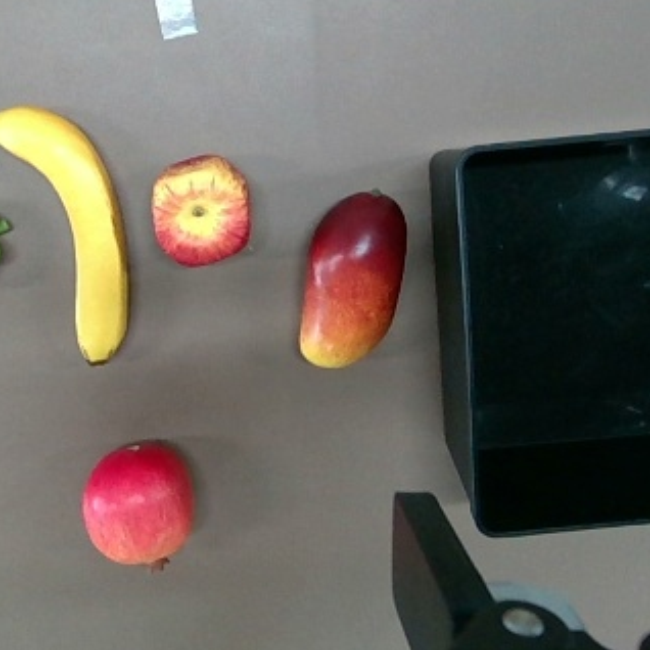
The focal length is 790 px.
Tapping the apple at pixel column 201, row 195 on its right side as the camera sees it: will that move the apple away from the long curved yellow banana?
no

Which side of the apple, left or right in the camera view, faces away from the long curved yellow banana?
right

